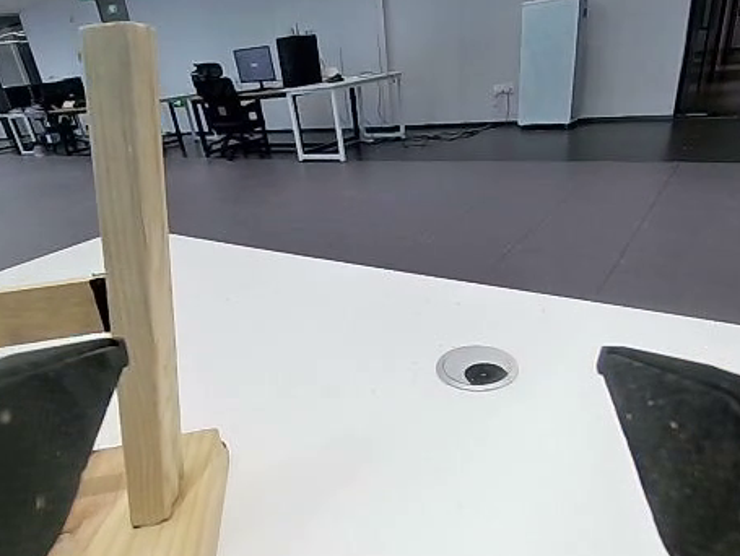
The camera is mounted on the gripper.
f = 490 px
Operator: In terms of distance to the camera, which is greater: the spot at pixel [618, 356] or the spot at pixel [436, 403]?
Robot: the spot at pixel [436, 403]
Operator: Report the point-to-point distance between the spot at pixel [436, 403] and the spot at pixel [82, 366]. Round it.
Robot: 26 centimetres
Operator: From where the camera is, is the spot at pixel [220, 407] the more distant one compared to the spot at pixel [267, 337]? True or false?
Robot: false
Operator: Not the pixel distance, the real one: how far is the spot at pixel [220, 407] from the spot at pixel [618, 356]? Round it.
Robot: 31 centimetres
